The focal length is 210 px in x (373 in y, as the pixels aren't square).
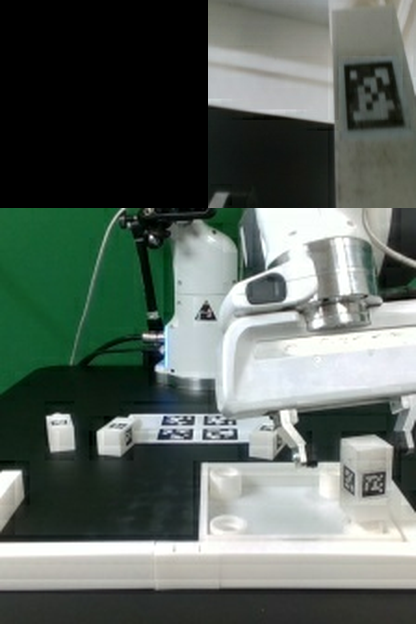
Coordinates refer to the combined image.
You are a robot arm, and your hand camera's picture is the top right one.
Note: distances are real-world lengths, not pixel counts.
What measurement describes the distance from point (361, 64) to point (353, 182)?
0.031m

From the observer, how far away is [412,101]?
0.075 meters

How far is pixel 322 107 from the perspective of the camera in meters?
0.147

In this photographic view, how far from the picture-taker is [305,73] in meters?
0.135

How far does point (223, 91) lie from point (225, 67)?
0.49 inches

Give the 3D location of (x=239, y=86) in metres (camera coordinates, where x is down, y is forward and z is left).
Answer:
(-0.007, 0.140, 0.046)

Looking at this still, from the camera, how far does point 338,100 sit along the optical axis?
0.264 ft

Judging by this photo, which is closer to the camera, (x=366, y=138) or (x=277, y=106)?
(x=366, y=138)

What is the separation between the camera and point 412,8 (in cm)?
11.1

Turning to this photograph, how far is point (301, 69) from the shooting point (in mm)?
134

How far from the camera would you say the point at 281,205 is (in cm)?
26.2

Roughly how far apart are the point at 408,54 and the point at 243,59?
3.96 inches

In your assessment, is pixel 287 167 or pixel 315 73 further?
pixel 287 167

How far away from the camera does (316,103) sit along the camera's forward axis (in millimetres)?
146

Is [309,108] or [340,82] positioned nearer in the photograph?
[340,82]

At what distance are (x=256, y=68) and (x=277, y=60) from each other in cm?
1.4

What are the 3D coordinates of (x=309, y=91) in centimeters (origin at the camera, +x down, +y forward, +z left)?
(-0.5, 14.1, 0.1)
